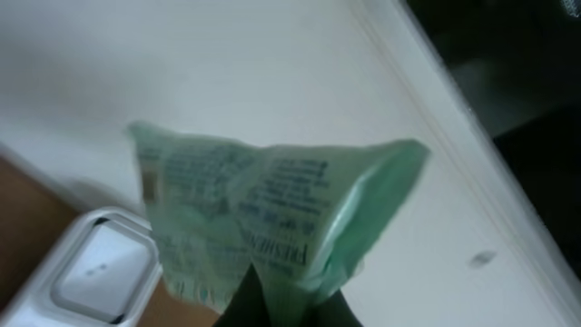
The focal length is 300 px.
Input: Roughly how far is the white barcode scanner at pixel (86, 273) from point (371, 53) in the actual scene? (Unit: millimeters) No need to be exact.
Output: It's about 302 millimetres.
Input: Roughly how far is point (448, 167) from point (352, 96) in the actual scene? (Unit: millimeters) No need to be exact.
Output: It's about 105 millimetres.
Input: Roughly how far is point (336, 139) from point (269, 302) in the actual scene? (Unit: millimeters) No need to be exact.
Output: It's about 199 millimetres.
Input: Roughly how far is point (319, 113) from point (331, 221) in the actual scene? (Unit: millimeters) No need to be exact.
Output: It's about 184 millimetres.
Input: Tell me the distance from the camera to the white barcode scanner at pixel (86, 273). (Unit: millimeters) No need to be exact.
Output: Close to 258 millimetres.
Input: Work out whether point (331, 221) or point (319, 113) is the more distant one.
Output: The farther one is point (319, 113).
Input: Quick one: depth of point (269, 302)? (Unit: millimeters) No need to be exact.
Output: 67 millimetres, roughly.
